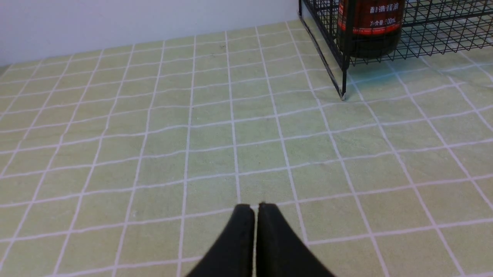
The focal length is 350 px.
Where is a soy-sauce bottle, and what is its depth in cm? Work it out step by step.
Pixel: (379, 14)
Endpoints: (337, 29), (401, 29)
Size in pixels = 401 - 337 = 64 px
Real size ≈ 6.2 cm
Depth = focal length × real size / size in pixels = 350 × 6.2 / 64 = 33.9 cm
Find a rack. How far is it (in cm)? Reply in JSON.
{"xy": [447, 25], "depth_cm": 49.2}
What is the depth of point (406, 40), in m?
0.469
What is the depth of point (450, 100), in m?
0.368
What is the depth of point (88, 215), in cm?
30.6
